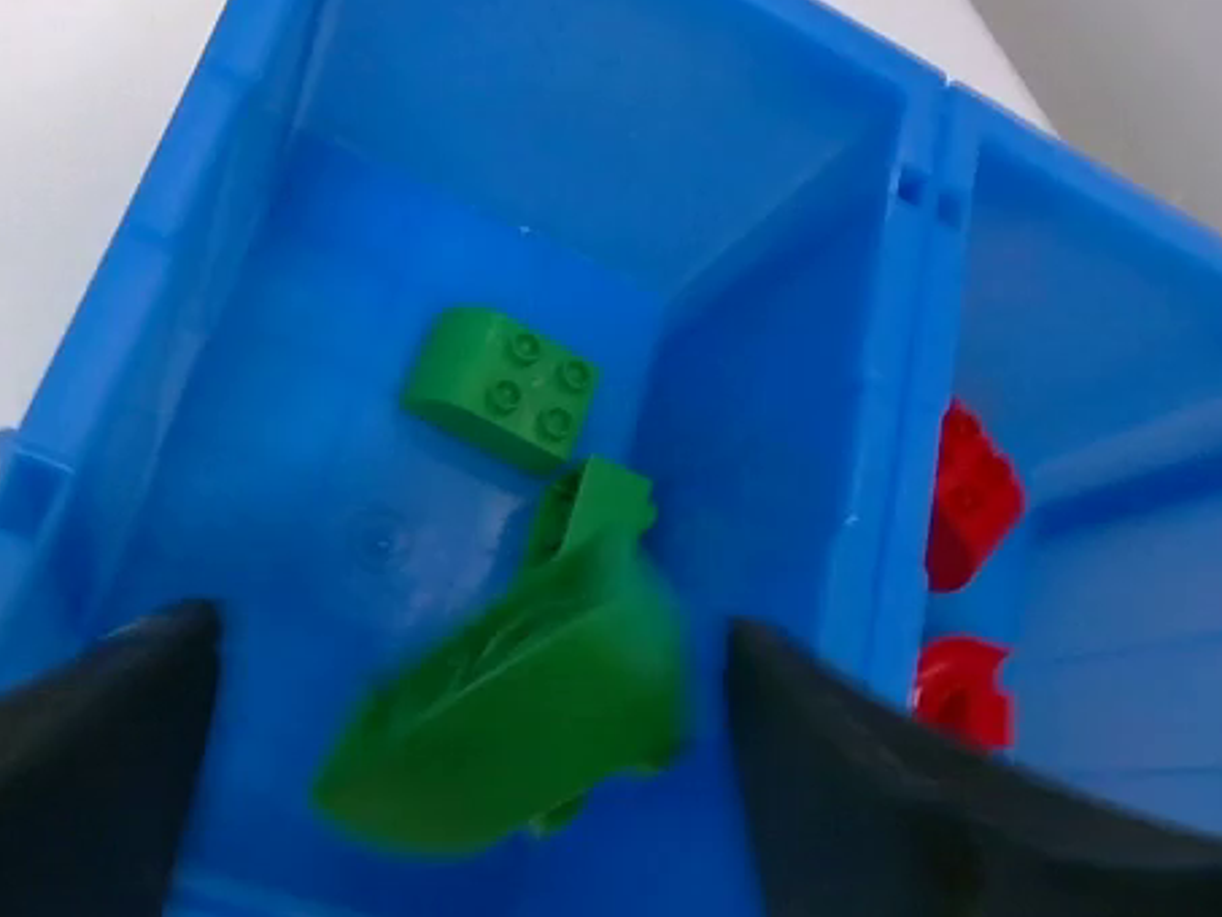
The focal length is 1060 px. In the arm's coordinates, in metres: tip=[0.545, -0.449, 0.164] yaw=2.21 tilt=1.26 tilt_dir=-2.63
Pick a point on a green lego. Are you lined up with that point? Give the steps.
Green lego: pixel (492, 384)
Going straight down, the gripper lands at: (291, 748)
Error right in the image ~ 0.041 m
Error up in the image ~ 0.095 m
Image right, in the arm's axes = (cos(yaw), sin(yaw)) = (cos(2.21), sin(2.21)) = (-0.597, 0.803)
Image up, in the arm's axes = (-sin(yaw), cos(yaw)) = (-0.803, -0.597)
Move = error right * image right + error up * image up = 0.041 * (-0.597, 0.803) + 0.095 * (-0.803, -0.597) = (-0.101, -0.024) m
Goal = tip + move = (0.545, -0.449) + (-0.101, -0.024) = (0.444, -0.473) m
Length of the move = sqrt((-0.101)**2 + (-0.024)**2) = 0.104 m
Lined up (within 0.02 m)? 0.104 >= 0.02, so no
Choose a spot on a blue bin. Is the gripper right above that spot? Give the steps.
Blue bin: pixel (486, 87)
Going straight down, the gripper lands at: (291, 748)
Error right in the image ~ 0.027 m
Error up in the image ~ 0.163 m
Image right, in the arm's axes = (cos(yaw), sin(yaw)) = (cos(2.21), sin(2.21)) = (-0.597, 0.803)
Image up, in the arm's axes = (-sin(yaw), cos(yaw)) = (-0.803, -0.597)
Move = error right * image right + error up * image up = 0.027 * (-0.597, 0.803) + 0.163 * (-0.803, -0.597) = (-0.147, -0.076) m
Goal = tip + move = (0.545, -0.449) + (-0.147, -0.076) = (0.398, -0.525) m
Length of the move = sqrt((-0.147)**2 + (-0.076)**2) = 0.165 m
Lined up (within 0.02 m)? 0.165 >= 0.02, so no
